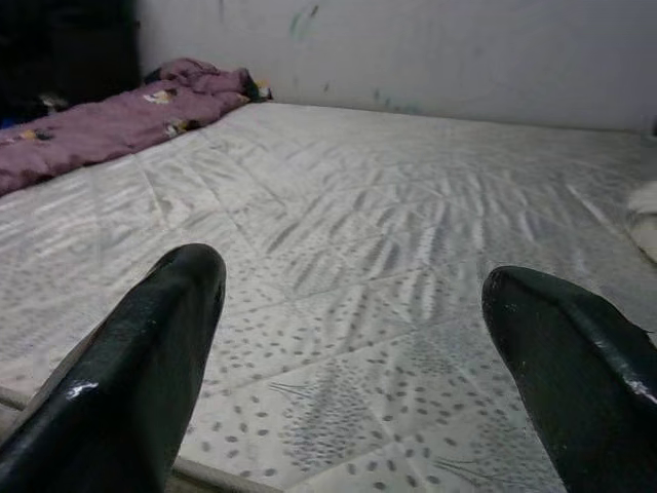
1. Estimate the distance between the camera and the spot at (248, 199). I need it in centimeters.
Approx. 72.0 centimetres
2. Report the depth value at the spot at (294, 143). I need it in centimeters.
Approx. 104.4 centimetres
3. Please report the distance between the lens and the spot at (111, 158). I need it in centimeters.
Approx. 90.5 centimetres
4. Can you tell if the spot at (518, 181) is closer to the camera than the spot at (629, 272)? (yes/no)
No
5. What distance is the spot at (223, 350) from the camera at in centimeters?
Approx. 39.5 centimetres
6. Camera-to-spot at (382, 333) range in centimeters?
Approx. 42.3 centimetres
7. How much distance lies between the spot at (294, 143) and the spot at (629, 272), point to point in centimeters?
Approx. 75.5 centimetres
